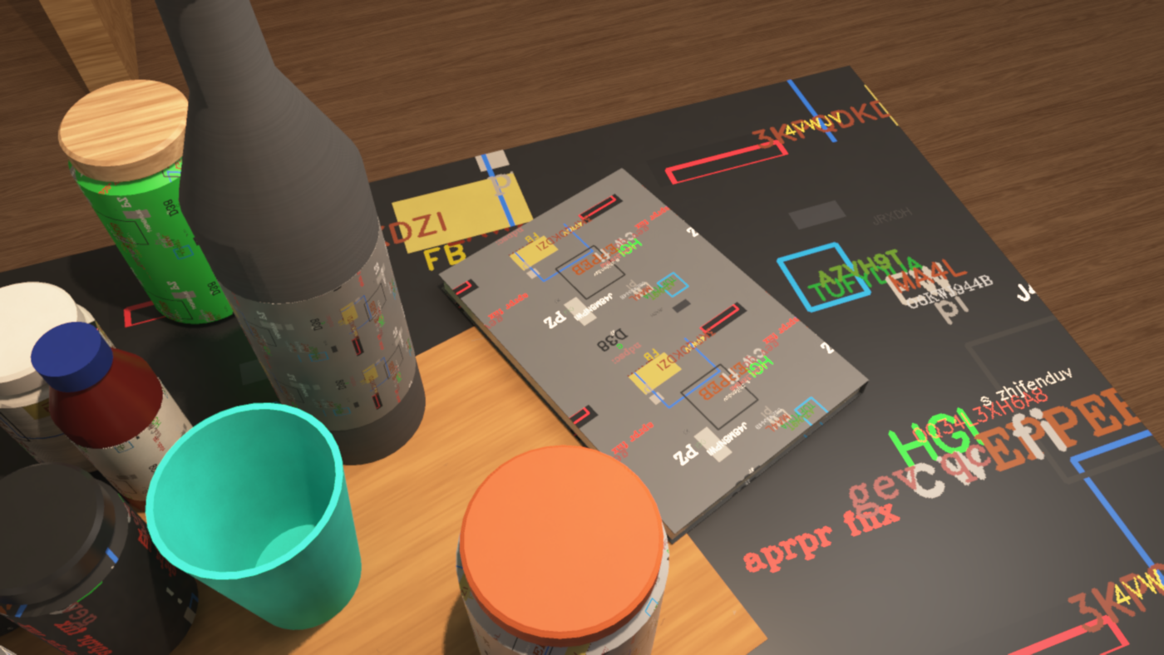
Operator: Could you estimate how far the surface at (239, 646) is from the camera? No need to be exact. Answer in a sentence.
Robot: That's 0.45 metres.
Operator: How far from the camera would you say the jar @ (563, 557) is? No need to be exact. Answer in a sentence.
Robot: It's roughly 0.36 metres from the lens.
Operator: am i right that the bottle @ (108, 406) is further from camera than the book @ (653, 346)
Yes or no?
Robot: No.
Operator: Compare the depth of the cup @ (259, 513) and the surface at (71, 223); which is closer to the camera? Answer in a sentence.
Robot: The nearer one is the cup @ (259, 513).
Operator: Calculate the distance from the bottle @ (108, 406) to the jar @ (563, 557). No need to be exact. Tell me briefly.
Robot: 0.23 metres or so.
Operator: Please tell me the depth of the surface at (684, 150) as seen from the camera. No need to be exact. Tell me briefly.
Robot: Estimated at 0.66 metres.
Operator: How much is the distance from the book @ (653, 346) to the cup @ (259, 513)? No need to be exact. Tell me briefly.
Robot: ~0.23 metres
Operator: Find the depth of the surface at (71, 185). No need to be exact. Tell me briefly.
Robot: Somewhere near 1.62 metres.
